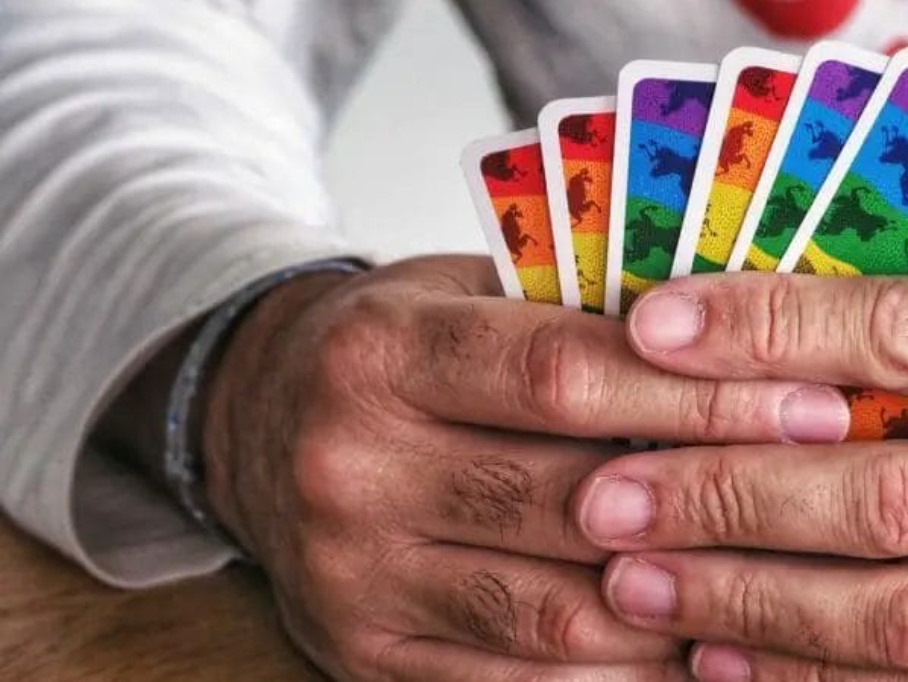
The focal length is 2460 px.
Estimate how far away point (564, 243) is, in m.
0.448
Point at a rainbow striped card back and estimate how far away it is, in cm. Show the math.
Location: (653, 169)
Edge pixels: (626, 312), (671, 61)
Span in the image = sqrt((671 - 626)^2 + (312 - 61)^2) = 255 px
True span ≈ 4.6 cm
Depth = focal length * true span / span in the image = 2460 * 4.6 / 255 = 44.4 cm
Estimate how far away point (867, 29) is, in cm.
58.4
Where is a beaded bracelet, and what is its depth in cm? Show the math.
Location: (192, 388)
Edge pixels: (176, 502), (269, 272)
Span in the image = sqrt((269 - 176)^2 + (502 - 272)^2) = 248 px
True span ≈ 5.2 cm
Depth = focal length * true span / span in the image = 2460 * 5.2 / 248 = 51.6 cm
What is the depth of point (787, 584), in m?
0.442
